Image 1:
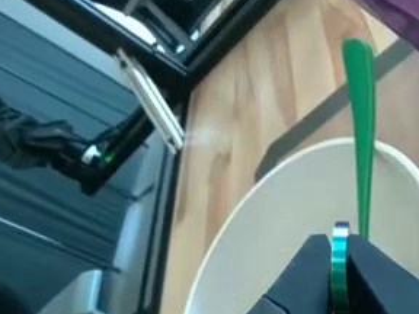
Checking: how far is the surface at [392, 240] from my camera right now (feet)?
roughly 0.7 ft

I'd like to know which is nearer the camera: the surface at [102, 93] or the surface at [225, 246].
the surface at [225, 246]

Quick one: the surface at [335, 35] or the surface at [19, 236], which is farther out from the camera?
the surface at [19, 236]

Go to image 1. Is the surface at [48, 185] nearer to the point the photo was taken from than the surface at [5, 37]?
yep

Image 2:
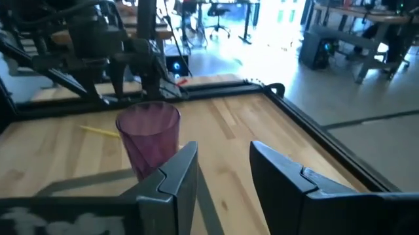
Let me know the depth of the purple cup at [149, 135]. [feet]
roughly 0.9 ft

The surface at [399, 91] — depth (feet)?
roughly 8.7 ft

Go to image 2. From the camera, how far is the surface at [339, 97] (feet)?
roughly 8.1 ft

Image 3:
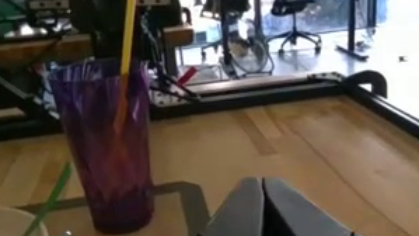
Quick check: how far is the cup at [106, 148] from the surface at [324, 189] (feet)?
roughly 0.8 ft

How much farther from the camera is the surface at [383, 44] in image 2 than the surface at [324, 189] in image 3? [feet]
7.6 ft

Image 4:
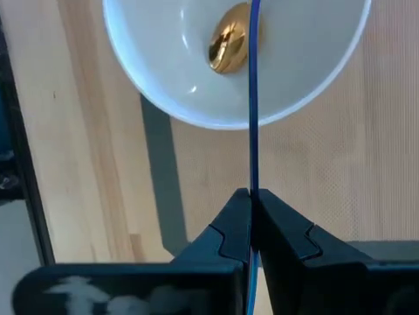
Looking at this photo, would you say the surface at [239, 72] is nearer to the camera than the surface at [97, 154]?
yep

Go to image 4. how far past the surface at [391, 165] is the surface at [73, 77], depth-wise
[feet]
roughly 0.2 ft

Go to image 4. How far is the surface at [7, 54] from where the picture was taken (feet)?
roughly 0.9 ft

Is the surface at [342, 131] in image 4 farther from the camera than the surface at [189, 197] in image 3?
nope

